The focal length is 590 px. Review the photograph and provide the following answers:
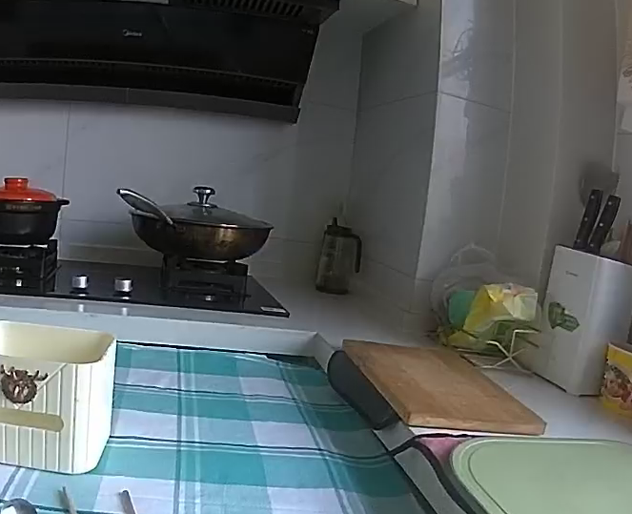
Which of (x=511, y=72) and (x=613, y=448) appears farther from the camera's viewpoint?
(x=511, y=72)

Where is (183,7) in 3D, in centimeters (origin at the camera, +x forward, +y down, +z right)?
(128.1, -60.0, -27.3)

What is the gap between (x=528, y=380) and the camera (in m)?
0.999

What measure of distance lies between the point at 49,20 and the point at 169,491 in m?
1.151

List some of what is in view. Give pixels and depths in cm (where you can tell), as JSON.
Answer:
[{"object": "wooden board", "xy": [443, 389], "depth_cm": 79.5}, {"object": "stove", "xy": [105, 279]}, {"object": "green board", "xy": [591, 508], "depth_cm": 51.1}]

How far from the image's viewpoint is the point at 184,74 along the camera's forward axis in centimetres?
138.9

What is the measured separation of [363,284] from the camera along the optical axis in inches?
58.02

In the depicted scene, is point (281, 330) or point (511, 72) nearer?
point (281, 330)

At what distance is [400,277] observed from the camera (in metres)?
1.282

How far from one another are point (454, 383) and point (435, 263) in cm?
43.1

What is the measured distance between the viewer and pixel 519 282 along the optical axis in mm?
1138

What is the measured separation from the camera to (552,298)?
41.49 inches

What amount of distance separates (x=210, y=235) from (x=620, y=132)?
0.901 metres

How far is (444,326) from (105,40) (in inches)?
39.25

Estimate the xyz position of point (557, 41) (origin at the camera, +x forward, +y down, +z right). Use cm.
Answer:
(107.0, -44.4, 51.1)

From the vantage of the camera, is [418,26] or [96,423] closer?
[96,423]

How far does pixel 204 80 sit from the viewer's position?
141.1 centimetres

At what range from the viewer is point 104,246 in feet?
4.906
